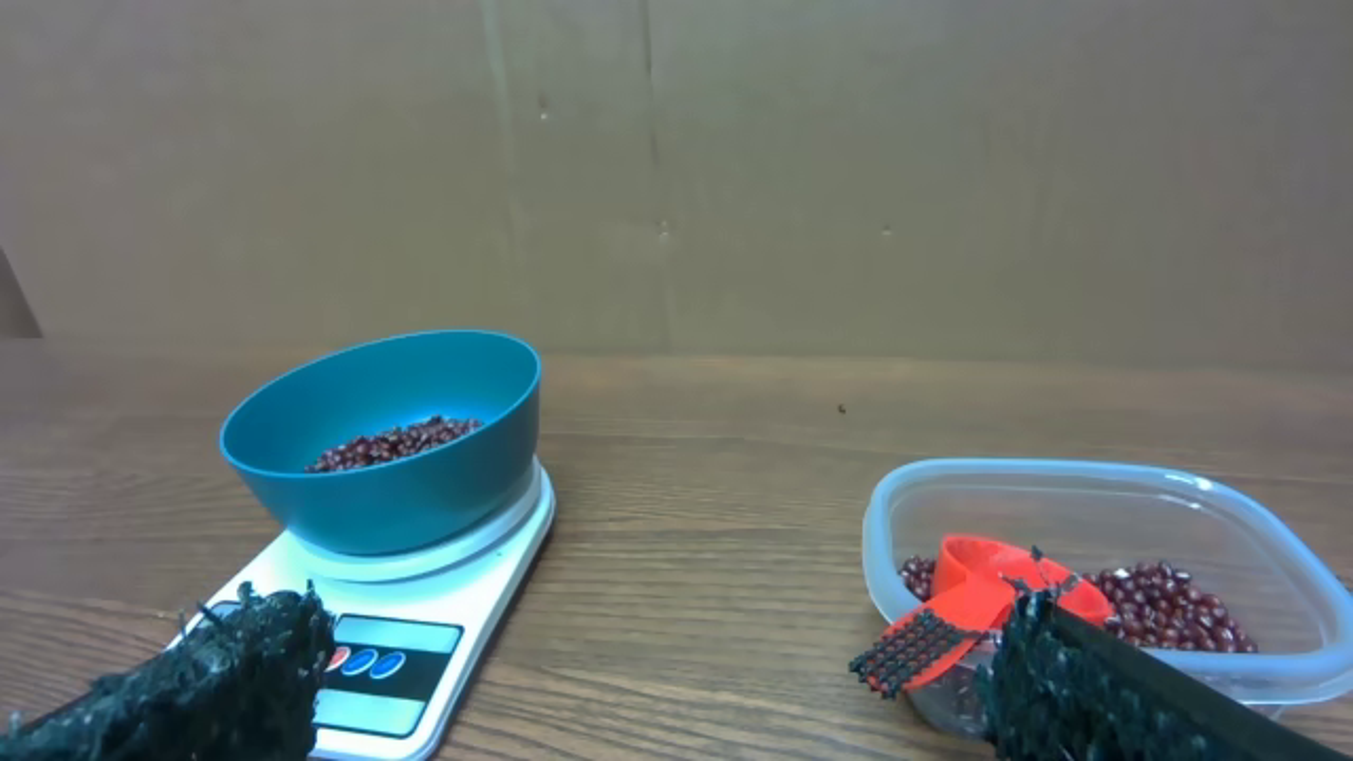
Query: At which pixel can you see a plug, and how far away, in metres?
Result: I can't see the plug here.
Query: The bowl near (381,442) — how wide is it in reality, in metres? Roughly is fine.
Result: The bowl near (381,442): about 0.14 meters.
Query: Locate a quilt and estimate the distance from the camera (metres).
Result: I don't see any quilt in this image.
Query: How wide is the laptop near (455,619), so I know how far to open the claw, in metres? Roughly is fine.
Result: I don't see a laptop.
